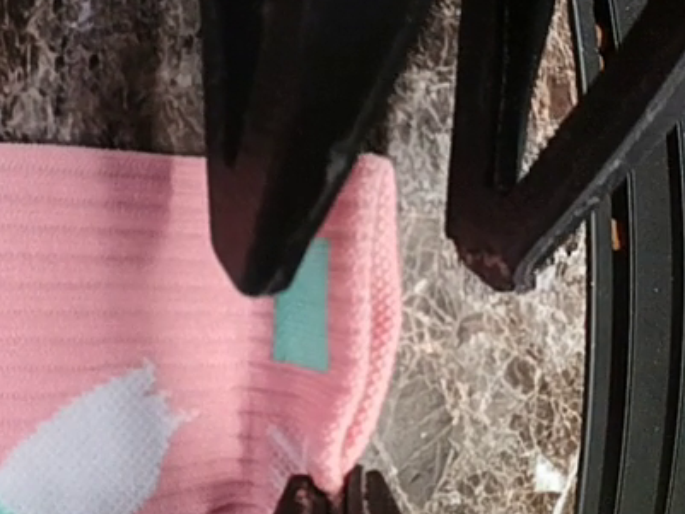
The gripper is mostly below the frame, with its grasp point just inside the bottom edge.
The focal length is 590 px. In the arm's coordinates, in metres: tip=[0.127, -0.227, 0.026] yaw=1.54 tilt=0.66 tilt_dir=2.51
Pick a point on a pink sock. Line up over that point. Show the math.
Pink sock: pixel (43, 400)
Spot straight below the gripper: (303, 464)
Offset right in the picture ≈ -0.049 m
Offset up in the picture ≈ 0.018 m
Picture right, in the arm's axes = (cos(yaw), sin(yaw)) = (cos(1.54), sin(1.54)) = (0.031, 1.000)
Picture up, in the arm's axes = (-sin(yaw), cos(yaw)) = (-1.000, 0.031)
Move = offset right × picture right + offset up × picture up = -0.049 × (0.031, 1.000) + 0.018 × (-1.000, 0.031) = (-0.020, -0.048) m
Goal = tip + move = (0.127, -0.227) + (-0.020, -0.048) = (0.107, -0.275) m
Length of the move = √((-0.020)² + (-0.048)²) = 0.052 m
Lined up already (within 0.02 m)? 0.052 ≥ 0.02, so no
